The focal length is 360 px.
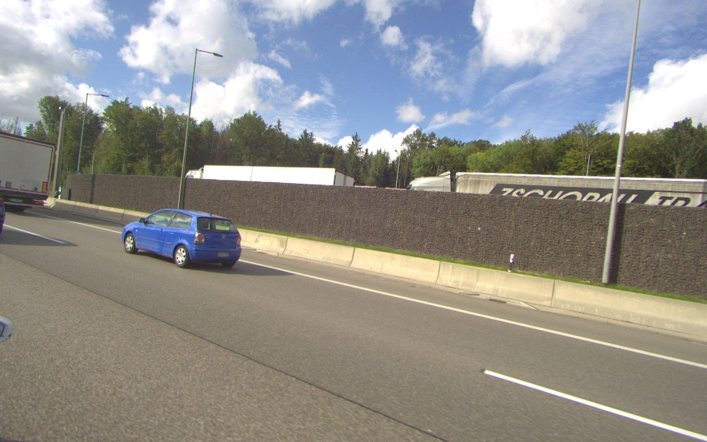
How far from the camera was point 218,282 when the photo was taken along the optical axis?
798cm

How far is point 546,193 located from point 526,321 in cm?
1120

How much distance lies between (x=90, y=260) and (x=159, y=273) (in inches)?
74.5

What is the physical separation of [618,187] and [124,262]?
15.6 meters

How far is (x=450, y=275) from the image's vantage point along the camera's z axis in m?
12.4

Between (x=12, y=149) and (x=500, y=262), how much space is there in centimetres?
2376

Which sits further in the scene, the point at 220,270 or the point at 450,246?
the point at 450,246

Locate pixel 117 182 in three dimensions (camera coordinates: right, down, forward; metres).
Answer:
(-20.69, -4.03, 31.59)

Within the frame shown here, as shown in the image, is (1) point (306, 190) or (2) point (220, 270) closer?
(2) point (220, 270)

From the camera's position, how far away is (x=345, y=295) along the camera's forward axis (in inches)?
327

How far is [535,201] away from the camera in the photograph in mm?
14510

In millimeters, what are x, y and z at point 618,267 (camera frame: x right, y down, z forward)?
(9458, 1283, 13073)

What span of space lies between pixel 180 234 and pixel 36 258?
286 cm

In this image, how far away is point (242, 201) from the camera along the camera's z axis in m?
23.3

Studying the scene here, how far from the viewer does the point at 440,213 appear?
16547mm

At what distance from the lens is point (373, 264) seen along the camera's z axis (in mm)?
13830

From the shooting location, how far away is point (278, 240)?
16.5m

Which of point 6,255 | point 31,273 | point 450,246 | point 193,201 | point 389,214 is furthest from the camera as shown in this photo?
point 193,201

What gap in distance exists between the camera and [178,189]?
26908 mm

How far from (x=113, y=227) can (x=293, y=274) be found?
13884mm

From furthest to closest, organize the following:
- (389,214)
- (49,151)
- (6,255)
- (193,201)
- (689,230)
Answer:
(193,201) → (49,151) → (389,214) → (689,230) → (6,255)

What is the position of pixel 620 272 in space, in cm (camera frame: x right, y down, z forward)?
(953, 144, 1303)

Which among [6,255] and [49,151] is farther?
[49,151]
